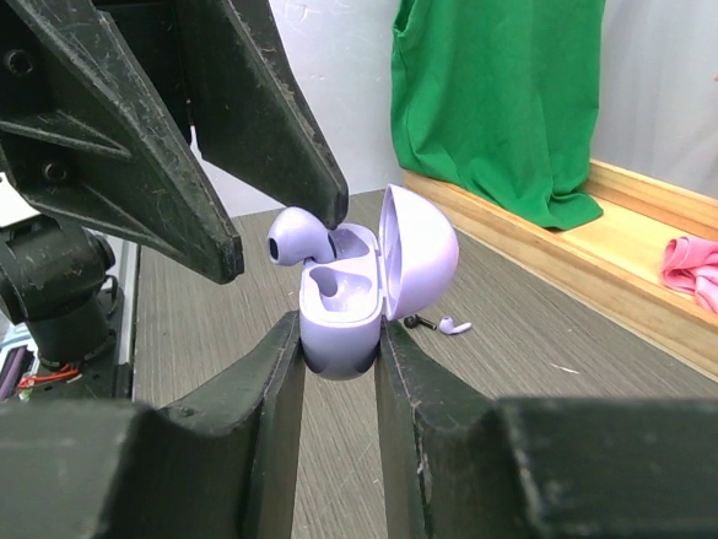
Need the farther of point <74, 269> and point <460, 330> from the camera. Point <460, 330>
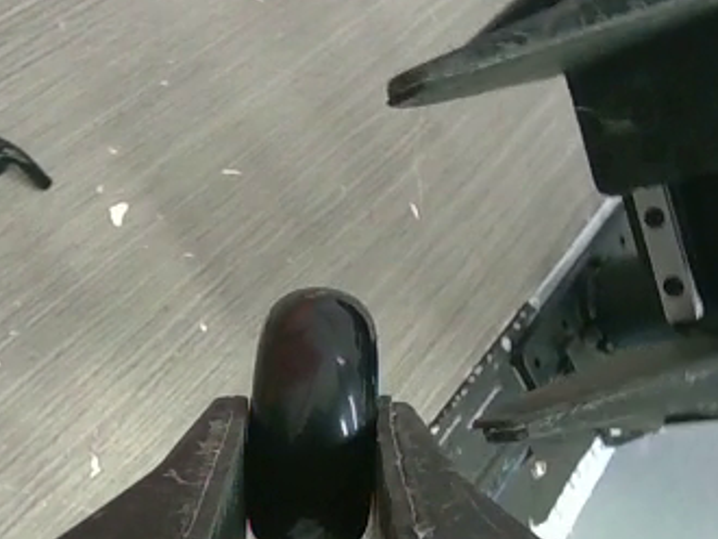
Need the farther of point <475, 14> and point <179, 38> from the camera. Point <475, 14>
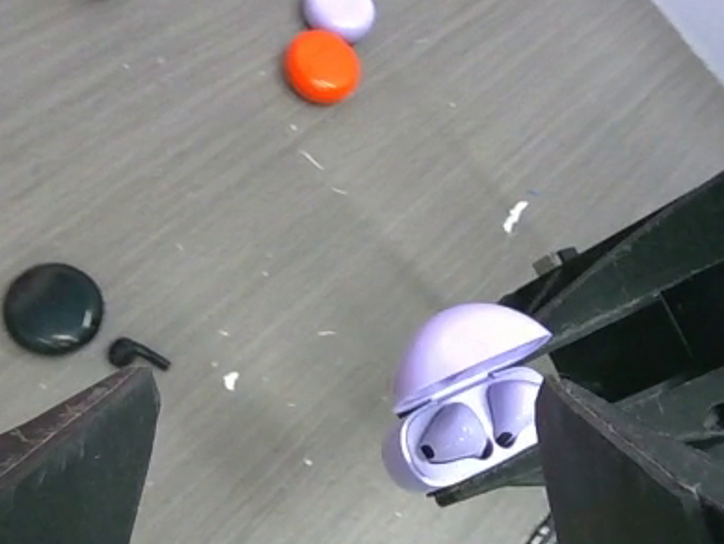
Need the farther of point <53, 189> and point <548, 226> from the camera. Point <548, 226>
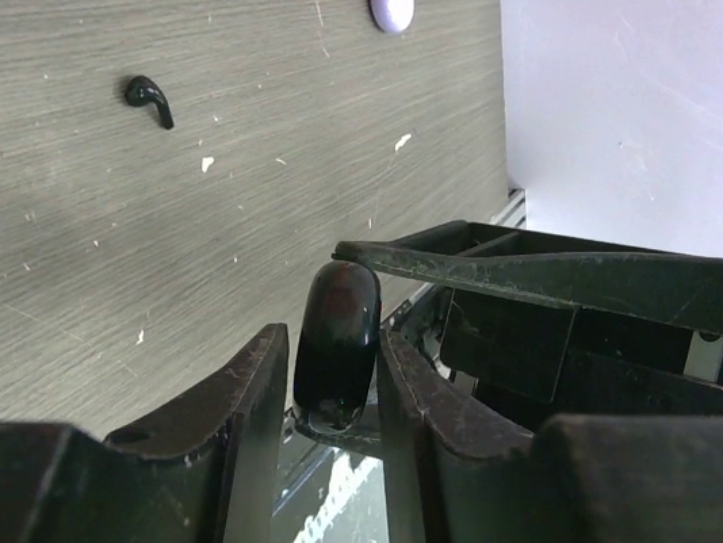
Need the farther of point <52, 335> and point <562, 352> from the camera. Point <52, 335>
